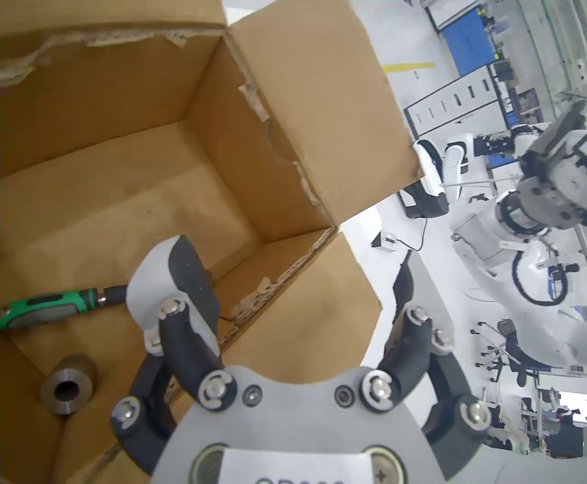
(1) Find the depth of the spot at pixel (404, 251).
Solution: 197.2 cm
(2) Could you estimate how far the spot at pixel (202, 368) is from the camera?
Solution: 6.7 cm
(3) What's the camera depth reading for the spot at pixel (85, 110)?
Solution: 18.3 cm
(4) From the camera, how far is the spot at pixel (447, 16)?
Solution: 442.0 cm
(5) The spot at pixel (408, 110) — depth?
Solution: 247.5 cm
(6) Let me know the depth of the spot at pixel (377, 195).
Solution: 25.7 cm
(7) camera to the spot at pixel (220, 229) distance pls
Solution: 32.2 cm
